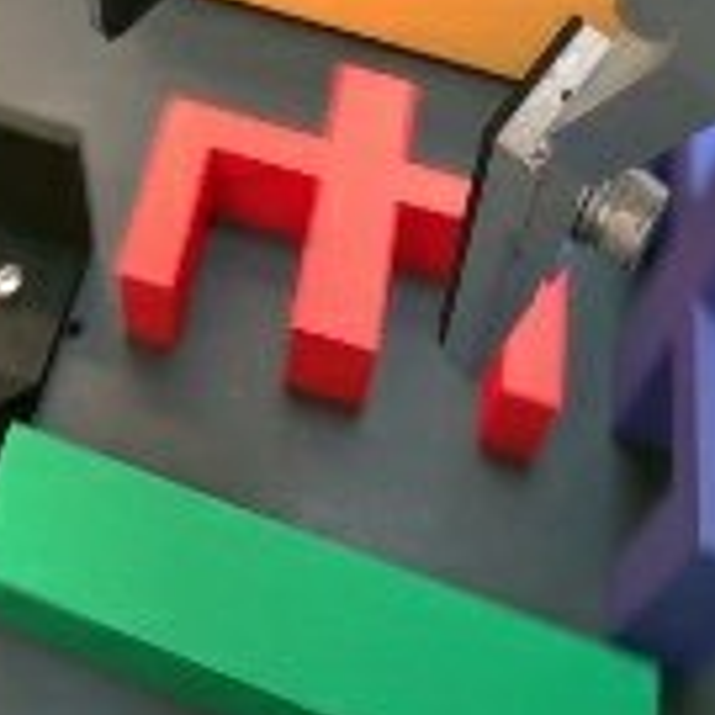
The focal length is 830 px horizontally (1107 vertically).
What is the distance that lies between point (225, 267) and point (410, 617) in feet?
0.441

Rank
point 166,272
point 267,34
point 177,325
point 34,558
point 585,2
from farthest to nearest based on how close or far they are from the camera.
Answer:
point 267,34 > point 585,2 > point 177,325 > point 166,272 > point 34,558

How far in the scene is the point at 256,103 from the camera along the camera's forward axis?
36.3 centimetres

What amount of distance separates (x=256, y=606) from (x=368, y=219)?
12.0cm

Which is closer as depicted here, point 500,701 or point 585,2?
point 500,701

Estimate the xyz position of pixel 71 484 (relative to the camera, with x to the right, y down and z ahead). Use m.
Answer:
(-0.086, 0.029, 0.242)

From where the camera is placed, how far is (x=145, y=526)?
0.792 feet

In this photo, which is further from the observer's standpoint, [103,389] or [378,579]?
[103,389]

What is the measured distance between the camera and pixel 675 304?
0.283 m

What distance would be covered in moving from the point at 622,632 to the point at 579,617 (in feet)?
0.054

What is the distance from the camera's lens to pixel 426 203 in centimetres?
31.6

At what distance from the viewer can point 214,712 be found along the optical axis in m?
0.259

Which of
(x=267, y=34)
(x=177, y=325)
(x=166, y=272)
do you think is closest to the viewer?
(x=166, y=272)

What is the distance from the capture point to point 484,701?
0.239 meters

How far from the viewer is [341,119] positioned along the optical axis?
0.326m

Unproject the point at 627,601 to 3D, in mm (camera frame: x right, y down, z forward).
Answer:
(84, 58, 277)

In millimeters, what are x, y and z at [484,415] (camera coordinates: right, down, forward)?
(45, 15, 308)

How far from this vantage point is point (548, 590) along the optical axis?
0.295 meters

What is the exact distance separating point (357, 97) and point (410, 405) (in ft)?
0.312

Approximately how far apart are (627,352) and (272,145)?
0.475 ft

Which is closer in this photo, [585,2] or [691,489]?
[691,489]

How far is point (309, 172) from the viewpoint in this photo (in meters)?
0.313

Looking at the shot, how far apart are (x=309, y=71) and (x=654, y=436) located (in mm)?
185
